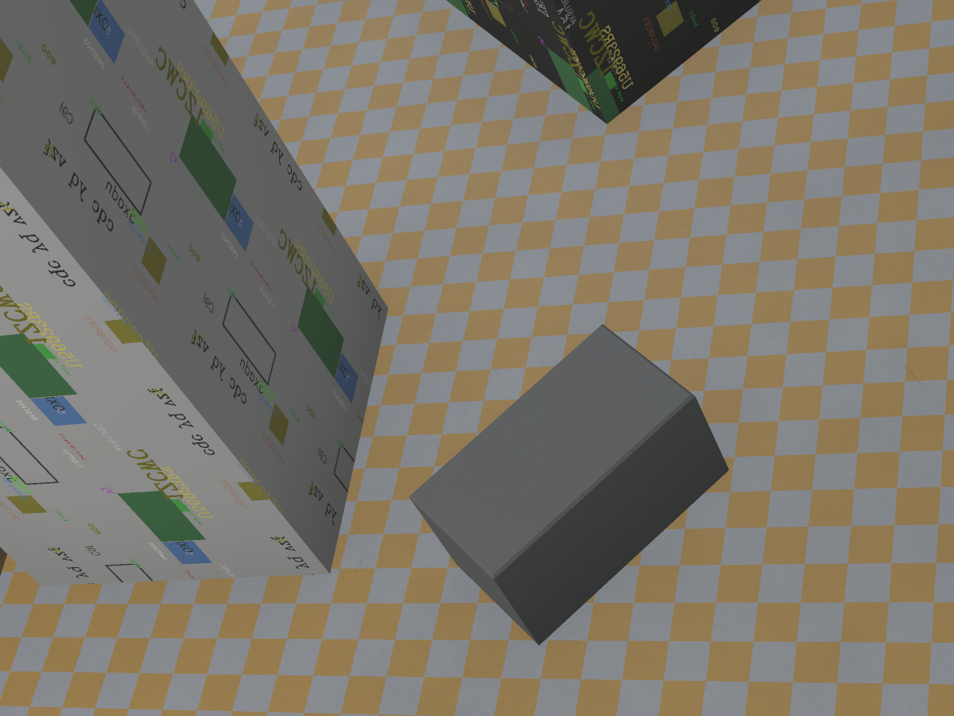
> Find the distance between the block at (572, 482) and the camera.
36.9 centimeters.
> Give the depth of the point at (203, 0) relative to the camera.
54.6 centimeters.
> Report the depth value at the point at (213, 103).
37.9 centimeters.
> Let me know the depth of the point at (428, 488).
38.0 centimeters.
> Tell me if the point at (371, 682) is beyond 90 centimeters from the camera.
No.
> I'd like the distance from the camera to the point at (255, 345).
38.8 centimeters.
